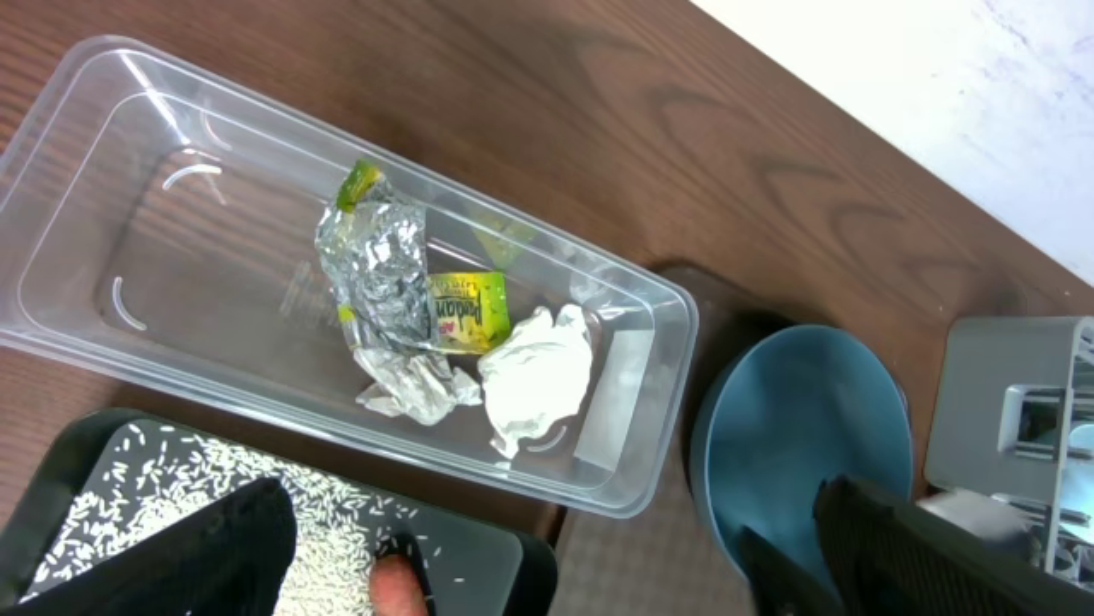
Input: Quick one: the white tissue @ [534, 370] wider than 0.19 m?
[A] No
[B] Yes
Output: [A] No
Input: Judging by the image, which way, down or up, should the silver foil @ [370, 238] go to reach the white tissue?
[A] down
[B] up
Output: [A] down
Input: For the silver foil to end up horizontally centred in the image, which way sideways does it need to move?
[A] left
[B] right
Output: [B] right
